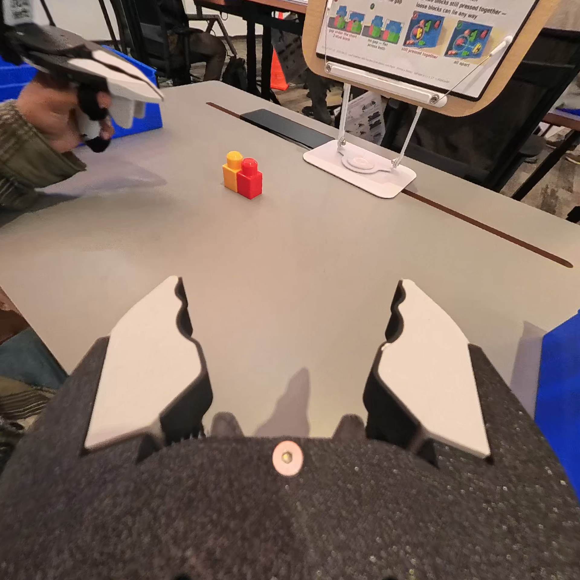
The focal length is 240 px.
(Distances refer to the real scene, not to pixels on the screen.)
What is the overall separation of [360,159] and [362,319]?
0.425 m

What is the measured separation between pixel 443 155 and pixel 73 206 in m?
1.275

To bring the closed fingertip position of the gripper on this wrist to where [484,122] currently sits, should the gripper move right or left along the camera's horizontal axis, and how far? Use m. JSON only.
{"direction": "right", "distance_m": 0.706}

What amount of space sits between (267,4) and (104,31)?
12.190 feet

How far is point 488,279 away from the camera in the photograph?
37.1cm

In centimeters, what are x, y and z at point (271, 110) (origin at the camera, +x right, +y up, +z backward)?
(-5.5, 52.6, -71.2)

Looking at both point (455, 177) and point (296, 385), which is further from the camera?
point (455, 177)

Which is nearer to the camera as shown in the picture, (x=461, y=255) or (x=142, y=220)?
(x=142, y=220)

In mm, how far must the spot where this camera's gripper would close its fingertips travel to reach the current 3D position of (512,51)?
464

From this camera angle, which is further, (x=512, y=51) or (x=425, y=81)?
(x=425, y=81)

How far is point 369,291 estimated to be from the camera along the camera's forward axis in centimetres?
33.2

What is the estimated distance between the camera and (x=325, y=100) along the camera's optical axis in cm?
233.3

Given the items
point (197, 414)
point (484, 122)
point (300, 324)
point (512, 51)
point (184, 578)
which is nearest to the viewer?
point (184, 578)

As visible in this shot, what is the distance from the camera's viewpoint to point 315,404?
0.237m

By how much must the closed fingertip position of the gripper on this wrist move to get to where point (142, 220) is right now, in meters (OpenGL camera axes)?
(-0.223, 0.095, -0.224)

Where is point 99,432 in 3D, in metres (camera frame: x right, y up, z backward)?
(-0.044, -0.033, -0.056)

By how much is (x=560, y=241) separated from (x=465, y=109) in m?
0.311

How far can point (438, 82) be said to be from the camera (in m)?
0.373

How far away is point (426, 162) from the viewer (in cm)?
103.8

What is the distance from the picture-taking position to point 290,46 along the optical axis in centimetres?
232.3

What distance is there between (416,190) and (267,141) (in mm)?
360

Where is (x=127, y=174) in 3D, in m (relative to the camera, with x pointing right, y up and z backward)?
(-0.293, 0.207, -0.437)

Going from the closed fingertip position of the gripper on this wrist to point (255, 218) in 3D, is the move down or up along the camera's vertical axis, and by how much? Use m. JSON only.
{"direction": "up", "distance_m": 0.108}

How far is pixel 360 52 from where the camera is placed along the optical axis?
0.404 m

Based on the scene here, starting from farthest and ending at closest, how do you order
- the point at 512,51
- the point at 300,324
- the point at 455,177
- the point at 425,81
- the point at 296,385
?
the point at 455,177
the point at 425,81
the point at 512,51
the point at 300,324
the point at 296,385

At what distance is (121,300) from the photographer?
28.3cm

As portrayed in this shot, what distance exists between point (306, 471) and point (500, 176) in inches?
53.91
